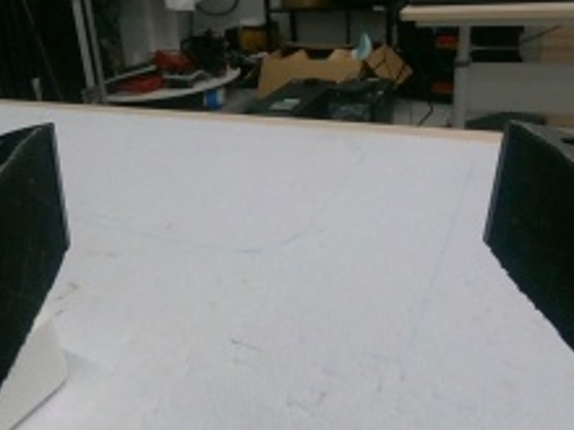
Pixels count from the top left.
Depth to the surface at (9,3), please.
about 1.42 m

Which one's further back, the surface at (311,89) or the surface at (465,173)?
the surface at (311,89)

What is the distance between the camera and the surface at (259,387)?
about 0.20 m

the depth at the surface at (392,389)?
about 0.20 m

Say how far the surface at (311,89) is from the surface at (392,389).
about 1.74 m

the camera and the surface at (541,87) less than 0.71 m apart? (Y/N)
N

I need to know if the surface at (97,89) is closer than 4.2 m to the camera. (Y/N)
Y

